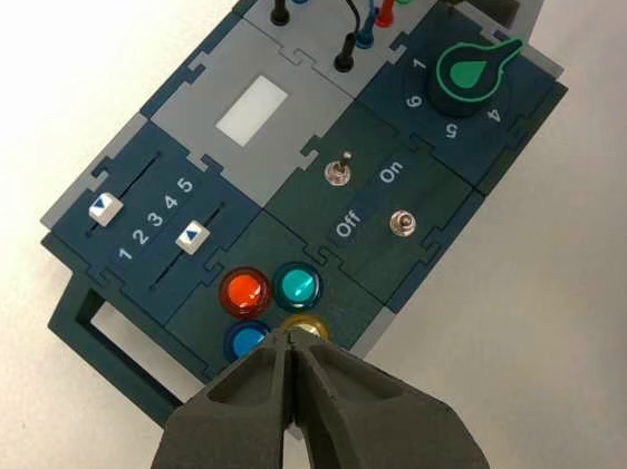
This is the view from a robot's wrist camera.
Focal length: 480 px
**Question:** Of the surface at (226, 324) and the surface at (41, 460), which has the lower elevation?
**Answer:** surface at (41, 460)

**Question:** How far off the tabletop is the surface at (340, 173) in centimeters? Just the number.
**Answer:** 8.7

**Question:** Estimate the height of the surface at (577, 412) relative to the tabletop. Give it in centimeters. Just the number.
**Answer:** 0.0

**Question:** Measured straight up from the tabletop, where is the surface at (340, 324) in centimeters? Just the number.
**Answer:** 8.7

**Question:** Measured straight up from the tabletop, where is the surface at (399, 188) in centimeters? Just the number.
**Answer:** 8.6

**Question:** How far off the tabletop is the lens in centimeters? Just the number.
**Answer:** 39.3

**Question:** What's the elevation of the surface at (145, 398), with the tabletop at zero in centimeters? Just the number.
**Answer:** 8.7

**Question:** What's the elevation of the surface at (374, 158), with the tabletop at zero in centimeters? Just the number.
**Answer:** 8.6

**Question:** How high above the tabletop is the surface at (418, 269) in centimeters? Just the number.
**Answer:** 8.6

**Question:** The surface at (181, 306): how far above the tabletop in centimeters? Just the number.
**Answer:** 8.6

